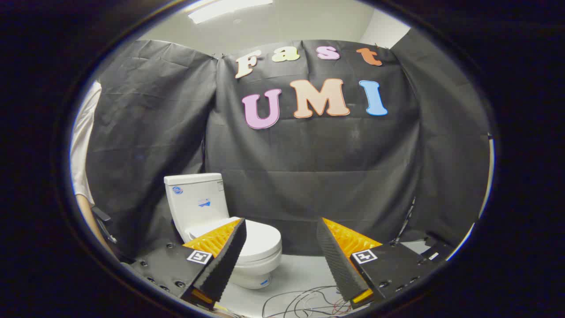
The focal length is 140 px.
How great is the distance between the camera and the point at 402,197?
0.711 m

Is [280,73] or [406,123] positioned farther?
[280,73]

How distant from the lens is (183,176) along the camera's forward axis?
1.930 ft

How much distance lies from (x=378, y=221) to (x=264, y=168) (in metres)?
0.875

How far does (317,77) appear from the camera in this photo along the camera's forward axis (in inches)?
30.27

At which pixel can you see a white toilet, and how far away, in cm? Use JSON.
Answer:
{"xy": [247, 260], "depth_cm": 38.8}

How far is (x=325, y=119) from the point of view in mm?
801

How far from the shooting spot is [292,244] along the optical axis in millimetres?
888

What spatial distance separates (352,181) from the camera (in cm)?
80.3

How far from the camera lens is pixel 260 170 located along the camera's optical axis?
932 millimetres

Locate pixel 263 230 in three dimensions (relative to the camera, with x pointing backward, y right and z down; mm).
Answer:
(-567, -100, 329)

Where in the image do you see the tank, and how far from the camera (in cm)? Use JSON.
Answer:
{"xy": [196, 200], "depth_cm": 61.8}

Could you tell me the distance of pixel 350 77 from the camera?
729mm

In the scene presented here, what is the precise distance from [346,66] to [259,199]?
1.251m

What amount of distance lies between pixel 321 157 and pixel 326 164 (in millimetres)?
57

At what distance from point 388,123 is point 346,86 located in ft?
1.238

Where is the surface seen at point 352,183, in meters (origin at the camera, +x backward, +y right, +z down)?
(-0.803, 0.397, 0.130)

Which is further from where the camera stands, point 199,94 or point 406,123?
point 199,94

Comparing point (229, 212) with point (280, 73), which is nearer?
point (280, 73)
